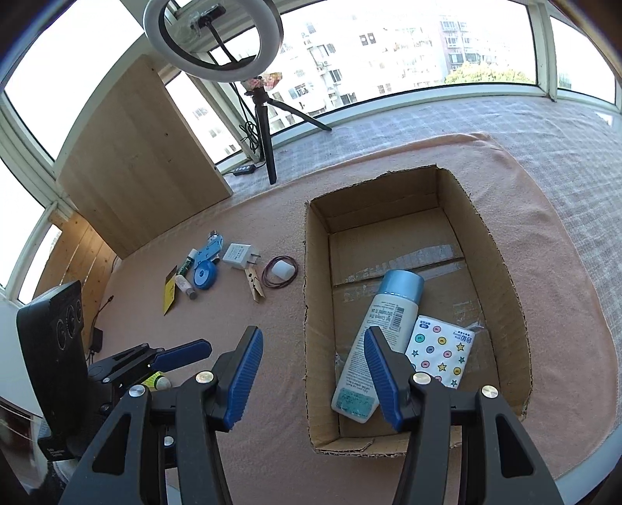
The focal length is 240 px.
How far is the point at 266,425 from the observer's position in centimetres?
22.3

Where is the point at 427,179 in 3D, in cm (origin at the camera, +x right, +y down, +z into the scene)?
(13.2, -10.4, 24.0)

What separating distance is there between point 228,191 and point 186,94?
290 millimetres

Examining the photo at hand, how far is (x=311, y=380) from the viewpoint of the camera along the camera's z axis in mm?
176

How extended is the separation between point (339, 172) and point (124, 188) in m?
0.553

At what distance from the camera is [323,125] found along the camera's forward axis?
18.61 inches

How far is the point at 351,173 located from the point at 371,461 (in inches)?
15.65

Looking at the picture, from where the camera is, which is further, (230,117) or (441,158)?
(230,117)

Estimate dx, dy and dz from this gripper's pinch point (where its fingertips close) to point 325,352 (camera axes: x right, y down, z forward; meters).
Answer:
(0.011, 0.040, 0.084)

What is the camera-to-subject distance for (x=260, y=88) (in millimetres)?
348

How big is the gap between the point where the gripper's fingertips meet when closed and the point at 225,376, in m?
0.061

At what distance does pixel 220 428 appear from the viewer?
60 mm

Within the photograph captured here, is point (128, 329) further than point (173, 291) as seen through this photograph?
Yes

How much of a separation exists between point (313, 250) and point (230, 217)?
27.1cm

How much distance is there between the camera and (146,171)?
0.440 meters

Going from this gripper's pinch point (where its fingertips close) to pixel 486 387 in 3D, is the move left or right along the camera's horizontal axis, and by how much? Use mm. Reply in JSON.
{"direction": "right", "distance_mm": 62}

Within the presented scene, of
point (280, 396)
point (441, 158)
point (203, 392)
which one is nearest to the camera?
point (203, 392)

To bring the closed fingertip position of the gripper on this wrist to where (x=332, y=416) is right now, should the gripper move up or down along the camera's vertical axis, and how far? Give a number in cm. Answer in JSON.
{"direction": "down", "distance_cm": 9.5}

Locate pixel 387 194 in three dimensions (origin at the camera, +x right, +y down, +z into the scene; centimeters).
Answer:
(8.8, -8.9, 26.3)

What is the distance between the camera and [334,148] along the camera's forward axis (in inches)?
17.37

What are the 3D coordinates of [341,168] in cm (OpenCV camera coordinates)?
(5.1, -17.7, 39.1)

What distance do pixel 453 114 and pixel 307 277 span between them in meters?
0.477

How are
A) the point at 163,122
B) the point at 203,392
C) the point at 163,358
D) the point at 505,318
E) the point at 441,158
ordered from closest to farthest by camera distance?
the point at 203,392 → the point at 505,318 → the point at 163,358 → the point at 441,158 → the point at 163,122

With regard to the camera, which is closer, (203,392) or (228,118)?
(203,392)

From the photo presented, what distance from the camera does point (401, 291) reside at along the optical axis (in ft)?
0.685

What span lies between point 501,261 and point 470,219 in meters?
0.061

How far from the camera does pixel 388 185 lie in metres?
0.254
